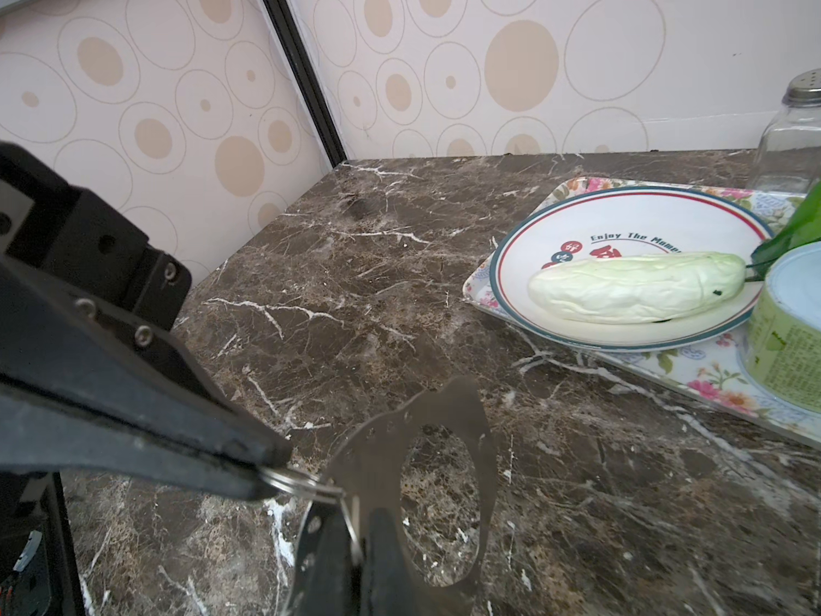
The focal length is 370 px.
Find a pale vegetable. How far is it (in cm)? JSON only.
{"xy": [672, 285], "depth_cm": 24.8}
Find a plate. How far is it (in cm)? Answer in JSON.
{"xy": [631, 220], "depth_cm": 35.0}
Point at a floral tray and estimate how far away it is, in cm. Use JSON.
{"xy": [697, 370], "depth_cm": 25.1}
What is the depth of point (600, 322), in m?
0.277
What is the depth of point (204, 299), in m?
0.622
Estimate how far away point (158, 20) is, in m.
0.587
